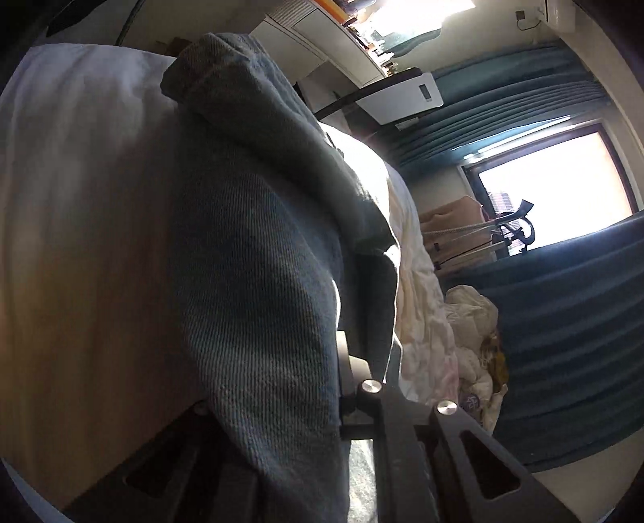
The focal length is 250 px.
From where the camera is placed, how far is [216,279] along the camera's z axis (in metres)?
0.071

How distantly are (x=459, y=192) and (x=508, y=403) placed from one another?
1.425 meters

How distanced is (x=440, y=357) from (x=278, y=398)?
488 mm

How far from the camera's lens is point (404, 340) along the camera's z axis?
355mm

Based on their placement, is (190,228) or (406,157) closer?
(190,228)

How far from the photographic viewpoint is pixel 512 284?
1099mm

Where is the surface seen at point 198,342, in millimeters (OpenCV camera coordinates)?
(-35, 19, 62)

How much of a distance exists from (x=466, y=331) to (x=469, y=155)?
108.7cm

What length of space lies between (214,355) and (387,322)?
134 millimetres

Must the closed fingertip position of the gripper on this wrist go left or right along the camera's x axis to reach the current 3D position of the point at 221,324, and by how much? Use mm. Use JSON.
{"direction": "left", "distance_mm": 28}

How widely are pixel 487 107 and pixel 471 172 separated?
0.493m

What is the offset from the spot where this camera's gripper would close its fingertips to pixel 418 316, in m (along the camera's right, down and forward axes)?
(0.170, 0.038, 0.273)

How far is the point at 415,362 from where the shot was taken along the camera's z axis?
0.370 metres

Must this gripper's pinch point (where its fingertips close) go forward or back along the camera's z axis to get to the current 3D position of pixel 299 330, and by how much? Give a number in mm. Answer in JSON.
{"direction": "back", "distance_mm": 60}

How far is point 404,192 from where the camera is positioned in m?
0.480

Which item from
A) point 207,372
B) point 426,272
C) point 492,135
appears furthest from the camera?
point 492,135

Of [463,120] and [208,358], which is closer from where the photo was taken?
[208,358]

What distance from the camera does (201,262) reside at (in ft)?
0.235

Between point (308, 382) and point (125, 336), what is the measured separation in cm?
9.5

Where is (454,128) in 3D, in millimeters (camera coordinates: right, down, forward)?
(828, -903, 1171)

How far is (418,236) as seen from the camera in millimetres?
495

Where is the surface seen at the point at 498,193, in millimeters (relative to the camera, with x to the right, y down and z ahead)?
(1160, -528, 1249)

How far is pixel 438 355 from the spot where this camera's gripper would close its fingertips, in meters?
0.414

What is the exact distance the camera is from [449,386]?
46.5cm

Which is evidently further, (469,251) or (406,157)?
(406,157)

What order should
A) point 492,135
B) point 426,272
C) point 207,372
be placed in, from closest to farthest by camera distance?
point 207,372, point 426,272, point 492,135

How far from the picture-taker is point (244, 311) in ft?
0.226
